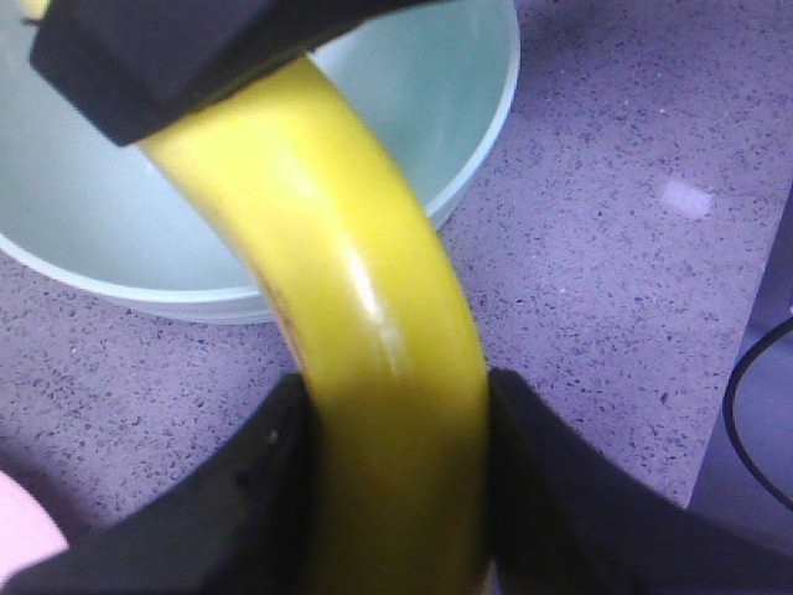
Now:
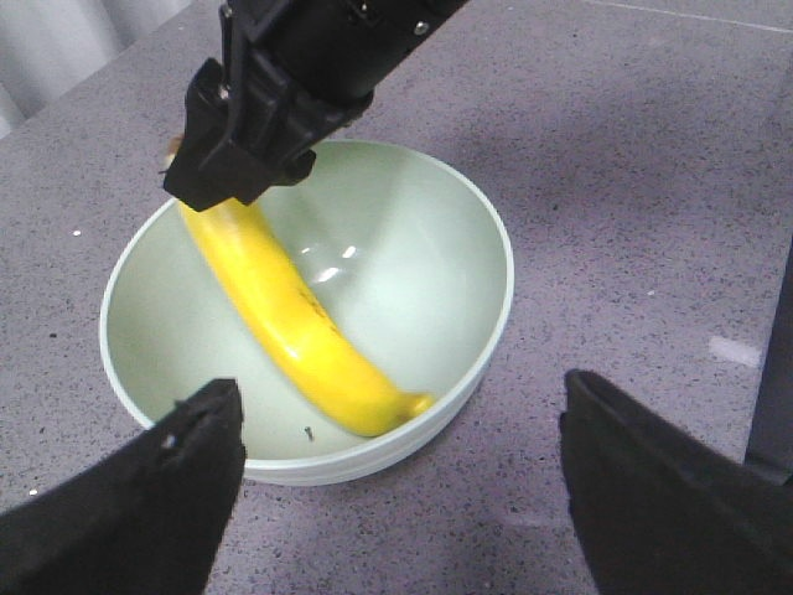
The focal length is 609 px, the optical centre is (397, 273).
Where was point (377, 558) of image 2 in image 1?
hidden
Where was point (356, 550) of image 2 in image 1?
hidden
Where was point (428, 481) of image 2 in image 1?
hidden
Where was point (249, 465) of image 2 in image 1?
[138, 301]
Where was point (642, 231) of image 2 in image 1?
[660, 33]
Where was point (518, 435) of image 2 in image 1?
[493, 274]
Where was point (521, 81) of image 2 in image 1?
out of view
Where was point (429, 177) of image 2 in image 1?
out of view
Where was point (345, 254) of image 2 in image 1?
hidden
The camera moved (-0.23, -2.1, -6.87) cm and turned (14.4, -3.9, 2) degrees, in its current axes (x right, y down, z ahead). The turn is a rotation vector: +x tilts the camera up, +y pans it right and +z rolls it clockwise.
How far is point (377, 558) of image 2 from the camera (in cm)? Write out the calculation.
Match in image 1: hidden, so can't triangulate
Depth ≈ 29.7 cm
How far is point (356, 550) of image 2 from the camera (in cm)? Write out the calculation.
Match in image 1: hidden, so can't triangulate
Depth ≈ 30.0 cm
